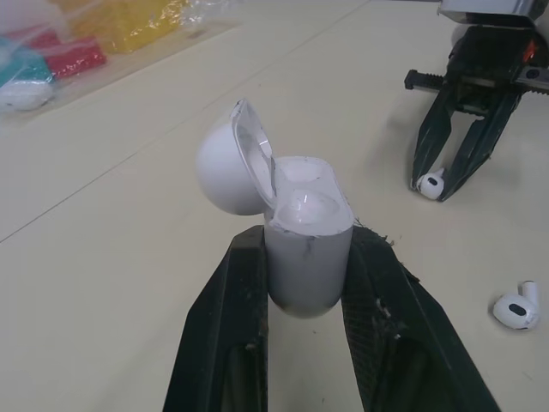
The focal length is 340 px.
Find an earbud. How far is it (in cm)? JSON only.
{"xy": [517, 311], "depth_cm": 16.2}
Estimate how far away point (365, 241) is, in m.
0.08
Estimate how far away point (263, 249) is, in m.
0.08
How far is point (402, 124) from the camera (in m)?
0.29
